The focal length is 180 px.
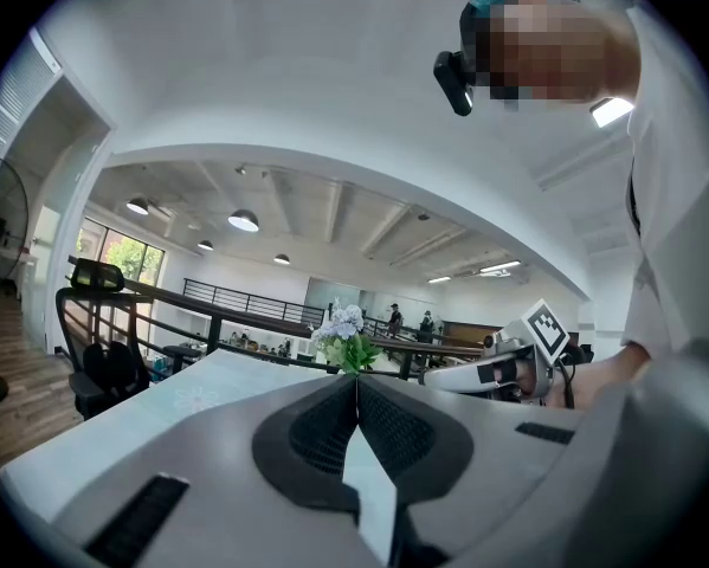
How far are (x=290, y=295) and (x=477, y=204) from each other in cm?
571.0

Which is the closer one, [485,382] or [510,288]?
[485,382]

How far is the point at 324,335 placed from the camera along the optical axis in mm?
442

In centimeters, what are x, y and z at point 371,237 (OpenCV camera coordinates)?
(53.4, -152.0, 567.7)

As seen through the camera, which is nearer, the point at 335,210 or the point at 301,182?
the point at 301,182

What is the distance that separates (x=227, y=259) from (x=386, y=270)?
570.5 cm

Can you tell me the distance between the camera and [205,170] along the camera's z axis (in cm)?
285.9

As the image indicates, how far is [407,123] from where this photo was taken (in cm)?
131.0

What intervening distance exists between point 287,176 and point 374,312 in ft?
16.519

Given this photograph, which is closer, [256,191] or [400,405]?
[400,405]

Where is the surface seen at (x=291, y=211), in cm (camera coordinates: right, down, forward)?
(-184.4, -214.7, 491.5)

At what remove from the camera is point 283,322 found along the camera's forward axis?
104.1cm

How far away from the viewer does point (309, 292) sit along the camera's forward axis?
6.071 metres

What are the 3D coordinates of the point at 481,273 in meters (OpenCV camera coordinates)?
(3.837, -0.318, 4.752)

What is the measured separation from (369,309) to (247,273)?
14.807ft

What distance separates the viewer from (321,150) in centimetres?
114.7

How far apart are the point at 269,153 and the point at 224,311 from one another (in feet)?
3.968

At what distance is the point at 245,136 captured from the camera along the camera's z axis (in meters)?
1.044

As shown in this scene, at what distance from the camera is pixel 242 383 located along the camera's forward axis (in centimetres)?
58.8

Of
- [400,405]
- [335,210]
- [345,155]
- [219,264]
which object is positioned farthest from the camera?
[219,264]

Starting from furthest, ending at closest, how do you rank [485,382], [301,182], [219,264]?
1. [219,264]
2. [301,182]
3. [485,382]

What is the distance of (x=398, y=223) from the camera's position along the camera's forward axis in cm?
438.9

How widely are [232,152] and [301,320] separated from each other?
219.63 inches
